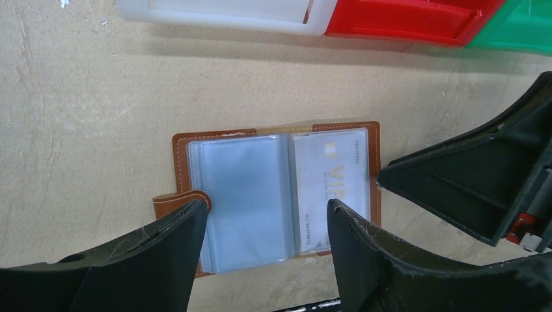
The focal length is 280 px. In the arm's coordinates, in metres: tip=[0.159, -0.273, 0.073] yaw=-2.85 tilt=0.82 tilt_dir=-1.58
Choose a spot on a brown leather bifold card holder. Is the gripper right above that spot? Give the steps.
Brown leather bifold card holder: at (267, 173)
Spot straight below the gripper: (246, 189)
Error right in the picture ≈ 0.015 m
Error up in the picture ≈ 0.011 m
Picture right, in the arm's axes = (cos(yaw), sin(yaw)) = (cos(-2.85), sin(-2.85)) = (-0.958, -0.287)
Picture up, in the arm's axes = (-sin(yaw), cos(yaw)) = (0.287, -0.958)
Move = error right × picture right + error up × picture up = 0.015 × (-0.958, -0.287) + 0.011 × (0.287, -0.958) = (-0.011, -0.015) m
New position = tip + move = (0.159, -0.273) + (-0.011, -0.015) = (0.148, -0.288) m
Distance to move = √((-0.011)² + (-0.015)²) = 0.019 m
Lined up (within 0.02 m)? 0.019 < 0.02, so yes
